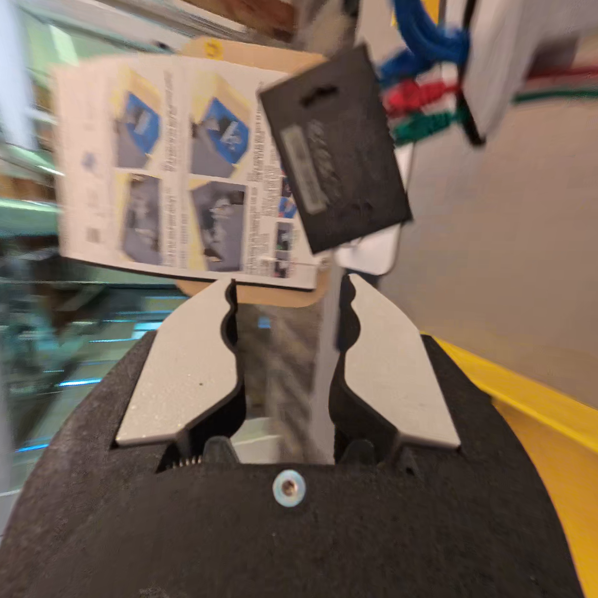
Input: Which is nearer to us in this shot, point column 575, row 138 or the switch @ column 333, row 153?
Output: the switch @ column 333, row 153
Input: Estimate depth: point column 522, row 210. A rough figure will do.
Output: 30 centimeters
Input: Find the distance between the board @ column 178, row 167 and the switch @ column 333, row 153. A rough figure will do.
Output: 32 centimeters
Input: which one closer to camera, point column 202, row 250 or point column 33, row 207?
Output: point column 202, row 250
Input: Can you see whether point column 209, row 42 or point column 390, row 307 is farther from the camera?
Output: point column 209, row 42
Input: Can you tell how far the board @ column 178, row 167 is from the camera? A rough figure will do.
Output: 37 centimeters
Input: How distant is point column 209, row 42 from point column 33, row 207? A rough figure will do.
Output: 506 centimeters
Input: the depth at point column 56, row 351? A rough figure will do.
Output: 411 centimeters
